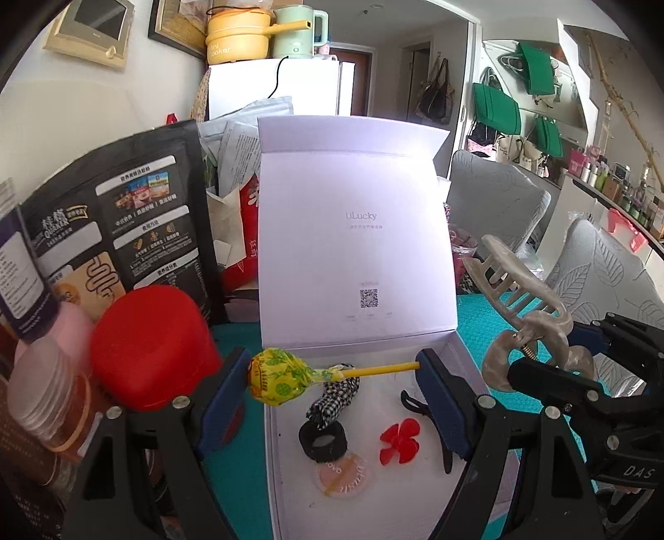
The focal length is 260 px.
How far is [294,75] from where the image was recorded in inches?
25.21

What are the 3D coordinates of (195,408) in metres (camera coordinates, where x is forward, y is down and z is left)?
(0.068, 0.042, 0.045)

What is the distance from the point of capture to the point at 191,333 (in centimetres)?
15.0

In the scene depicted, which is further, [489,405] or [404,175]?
[404,175]

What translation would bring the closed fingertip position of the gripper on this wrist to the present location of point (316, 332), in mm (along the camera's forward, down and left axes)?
(121, 17, 14)

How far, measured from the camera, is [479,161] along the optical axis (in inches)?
29.81

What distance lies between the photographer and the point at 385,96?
2.605 meters

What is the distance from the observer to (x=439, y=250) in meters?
0.280

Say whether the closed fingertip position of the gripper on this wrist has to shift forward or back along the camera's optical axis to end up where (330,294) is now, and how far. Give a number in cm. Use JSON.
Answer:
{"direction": "forward", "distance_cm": 12.7}

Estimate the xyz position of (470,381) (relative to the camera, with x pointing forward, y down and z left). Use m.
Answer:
(0.239, 0.112, -0.157)

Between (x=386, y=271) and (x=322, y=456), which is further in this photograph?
(x=386, y=271)

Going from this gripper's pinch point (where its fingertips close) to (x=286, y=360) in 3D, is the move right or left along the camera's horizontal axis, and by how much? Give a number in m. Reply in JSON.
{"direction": "left", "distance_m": 0.019}

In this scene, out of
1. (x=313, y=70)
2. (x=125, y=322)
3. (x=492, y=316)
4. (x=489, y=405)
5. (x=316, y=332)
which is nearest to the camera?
(x=489, y=405)

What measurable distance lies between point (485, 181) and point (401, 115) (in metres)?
2.445

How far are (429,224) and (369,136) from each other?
125 millimetres

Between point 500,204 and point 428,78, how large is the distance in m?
1.881

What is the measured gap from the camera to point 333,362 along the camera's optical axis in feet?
0.895

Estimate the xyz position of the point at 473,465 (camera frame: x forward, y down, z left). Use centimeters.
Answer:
(4.5, 4.8, -3.7)

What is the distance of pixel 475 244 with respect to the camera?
0.356m

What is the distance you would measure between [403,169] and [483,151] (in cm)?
175.4

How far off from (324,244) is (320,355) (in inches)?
4.59

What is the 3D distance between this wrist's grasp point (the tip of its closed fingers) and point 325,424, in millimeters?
111

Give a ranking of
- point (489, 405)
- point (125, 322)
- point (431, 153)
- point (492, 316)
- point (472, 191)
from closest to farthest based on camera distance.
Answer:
point (489, 405)
point (125, 322)
point (431, 153)
point (492, 316)
point (472, 191)

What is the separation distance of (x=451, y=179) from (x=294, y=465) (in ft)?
3.317

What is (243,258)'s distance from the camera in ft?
0.979

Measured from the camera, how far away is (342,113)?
2.569ft

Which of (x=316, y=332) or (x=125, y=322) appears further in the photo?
(x=316, y=332)
